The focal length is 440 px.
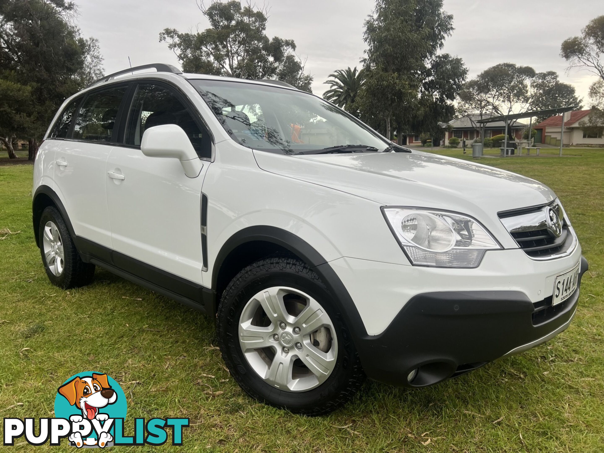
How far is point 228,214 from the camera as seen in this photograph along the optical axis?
2.20 metres

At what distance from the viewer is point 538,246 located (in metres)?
1.88

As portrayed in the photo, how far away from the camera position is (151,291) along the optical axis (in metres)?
3.62

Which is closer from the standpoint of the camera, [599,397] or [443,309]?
[443,309]

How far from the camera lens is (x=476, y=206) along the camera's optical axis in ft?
5.81

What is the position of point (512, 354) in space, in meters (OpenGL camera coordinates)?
(0.89, -0.54, -1.85)

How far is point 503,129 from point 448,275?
6507cm

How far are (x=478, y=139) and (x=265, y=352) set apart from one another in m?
54.0

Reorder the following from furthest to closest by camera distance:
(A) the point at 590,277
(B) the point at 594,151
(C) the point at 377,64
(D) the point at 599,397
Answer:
(B) the point at 594,151, (C) the point at 377,64, (A) the point at 590,277, (D) the point at 599,397

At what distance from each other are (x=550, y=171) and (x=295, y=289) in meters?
15.8

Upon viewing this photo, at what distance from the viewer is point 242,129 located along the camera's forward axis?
8.16 feet

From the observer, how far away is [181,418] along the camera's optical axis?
2.12 metres

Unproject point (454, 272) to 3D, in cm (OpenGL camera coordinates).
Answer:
(57, -17, -165)

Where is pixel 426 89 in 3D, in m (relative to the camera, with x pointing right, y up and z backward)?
(9.49, 10.40, -33.31)

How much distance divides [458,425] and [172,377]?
4.99 ft

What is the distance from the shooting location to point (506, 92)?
150 ft

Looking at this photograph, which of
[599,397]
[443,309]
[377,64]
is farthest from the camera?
[377,64]

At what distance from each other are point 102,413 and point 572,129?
205 ft

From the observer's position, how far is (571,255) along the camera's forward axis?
79.4 inches

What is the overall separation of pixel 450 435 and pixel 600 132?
186 feet

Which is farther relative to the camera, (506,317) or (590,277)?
(590,277)

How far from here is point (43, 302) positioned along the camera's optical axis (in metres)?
3.51
